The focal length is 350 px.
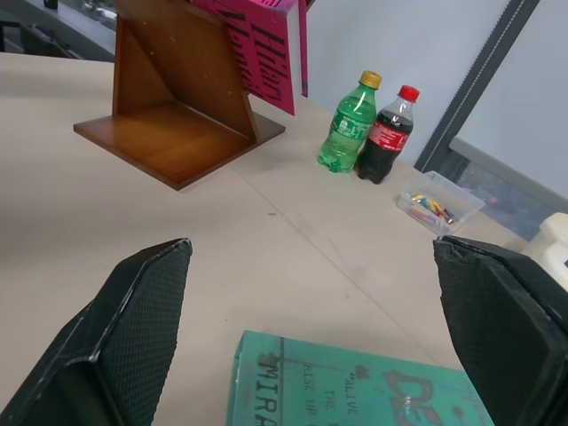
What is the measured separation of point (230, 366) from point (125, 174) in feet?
0.825

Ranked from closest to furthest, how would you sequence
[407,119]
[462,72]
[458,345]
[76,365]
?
[76,365], [458,345], [407,119], [462,72]

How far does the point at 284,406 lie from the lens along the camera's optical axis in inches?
8.27

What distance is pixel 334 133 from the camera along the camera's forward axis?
21.10 inches

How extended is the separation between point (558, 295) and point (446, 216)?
1.680 feet

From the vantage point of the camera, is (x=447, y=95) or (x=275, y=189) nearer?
(x=275, y=189)

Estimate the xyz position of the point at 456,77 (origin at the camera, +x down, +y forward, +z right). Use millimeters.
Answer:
(-305, 781, 405)

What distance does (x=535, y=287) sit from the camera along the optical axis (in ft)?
0.216

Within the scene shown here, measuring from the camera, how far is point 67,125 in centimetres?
44.1

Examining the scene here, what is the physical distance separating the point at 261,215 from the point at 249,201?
26mm

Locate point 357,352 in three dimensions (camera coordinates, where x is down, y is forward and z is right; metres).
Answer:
(0.103, 0.255, 0.058)

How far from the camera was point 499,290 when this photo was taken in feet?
0.229

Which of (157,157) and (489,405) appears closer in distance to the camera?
(489,405)

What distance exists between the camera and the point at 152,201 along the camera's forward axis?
371 millimetres

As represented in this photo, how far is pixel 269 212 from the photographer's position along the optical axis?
0.419 metres

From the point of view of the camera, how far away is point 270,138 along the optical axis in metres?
0.588

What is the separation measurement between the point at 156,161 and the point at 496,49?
74.8 centimetres

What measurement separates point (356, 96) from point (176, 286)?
1.605ft

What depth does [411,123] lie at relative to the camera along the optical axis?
1.735ft

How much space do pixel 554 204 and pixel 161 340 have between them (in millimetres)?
841

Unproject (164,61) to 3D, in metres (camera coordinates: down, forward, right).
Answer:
(-0.204, 0.468, -0.153)

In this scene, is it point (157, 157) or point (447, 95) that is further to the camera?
point (447, 95)

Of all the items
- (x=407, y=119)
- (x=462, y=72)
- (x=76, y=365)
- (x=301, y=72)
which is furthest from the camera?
(x=462, y=72)
